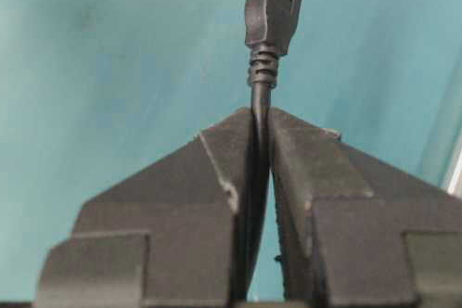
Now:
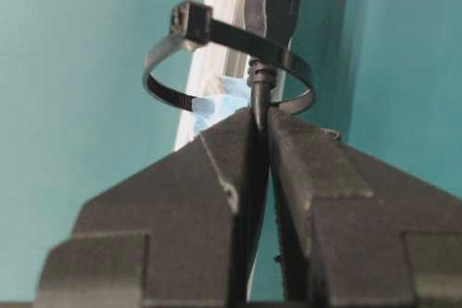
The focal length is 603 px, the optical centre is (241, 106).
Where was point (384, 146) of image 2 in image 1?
out of view
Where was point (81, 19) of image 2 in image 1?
[392, 17]
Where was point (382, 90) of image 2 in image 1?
out of view
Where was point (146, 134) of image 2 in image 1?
[432, 124]
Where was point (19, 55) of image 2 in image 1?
[339, 34]
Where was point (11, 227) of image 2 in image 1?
hidden
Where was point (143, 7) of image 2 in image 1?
[444, 19]
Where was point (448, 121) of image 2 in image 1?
out of view
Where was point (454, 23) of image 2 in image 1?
out of view
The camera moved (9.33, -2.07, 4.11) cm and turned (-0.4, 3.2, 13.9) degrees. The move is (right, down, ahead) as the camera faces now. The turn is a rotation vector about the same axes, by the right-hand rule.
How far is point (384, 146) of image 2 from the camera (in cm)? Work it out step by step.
Match in image 1: out of view, so can't triangulate
Depth by eye ≈ 20.8 cm
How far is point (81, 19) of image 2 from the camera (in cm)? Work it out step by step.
Match in image 1: (392, 17)
Lens distortion: small
With the camera's turn undone = (392, 17) rotated by (0.4, -3.2, -13.9) degrees = (331, -16)
Shift in x = 331 - 81 = 250 px
Pixels from centre = 331 - 241 = 90 px
Depth = (focal length · move right - pixels from centre · move ahead) / shift = (603 · 9.33 - 90 · 4.11) / 250 = (5625.99 - 369.9) / 250 = 5256.09 / 250 = 21.0 cm
